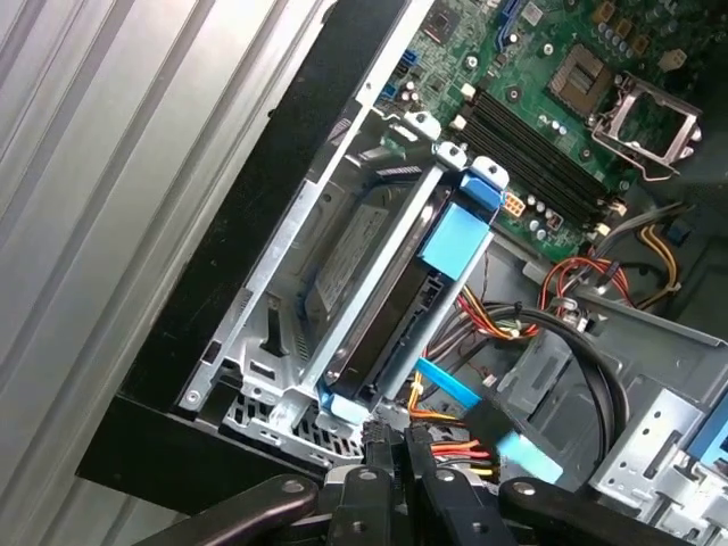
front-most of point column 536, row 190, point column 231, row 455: point column 231, row 455
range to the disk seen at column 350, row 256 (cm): 26.0
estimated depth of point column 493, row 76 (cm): 32.1
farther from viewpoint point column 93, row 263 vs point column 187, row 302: point column 93, row 263
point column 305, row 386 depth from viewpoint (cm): 19.2
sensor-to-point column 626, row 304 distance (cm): 33.8
